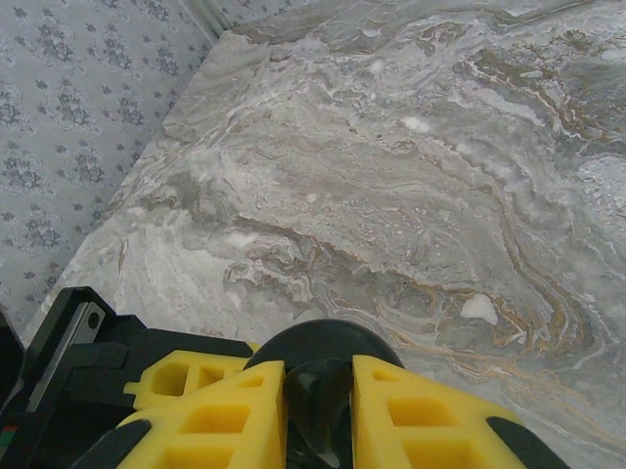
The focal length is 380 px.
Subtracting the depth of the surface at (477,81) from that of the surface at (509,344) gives -113mm.
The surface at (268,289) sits 327mm from the camera.
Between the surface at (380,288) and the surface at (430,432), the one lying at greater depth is the surface at (380,288).
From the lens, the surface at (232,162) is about 452mm away.
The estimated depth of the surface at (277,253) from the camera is 344mm.
